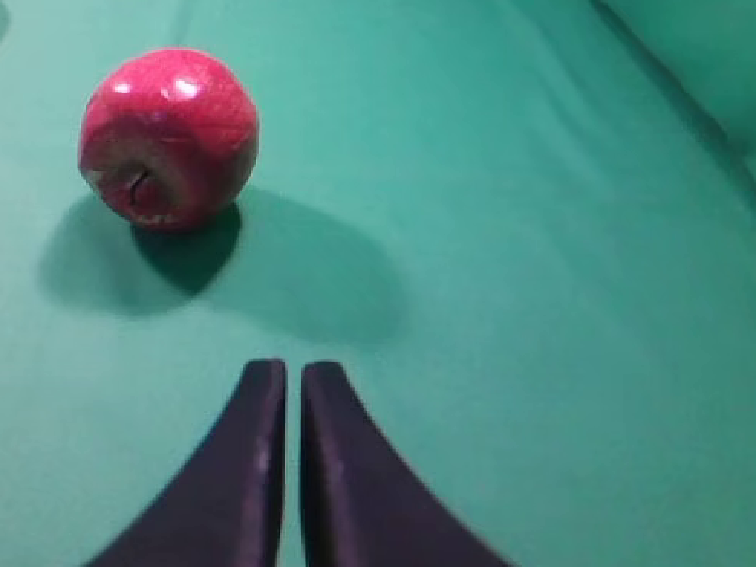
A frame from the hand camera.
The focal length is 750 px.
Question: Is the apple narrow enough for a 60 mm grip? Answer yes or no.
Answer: no

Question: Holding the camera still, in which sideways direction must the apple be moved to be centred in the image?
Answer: right

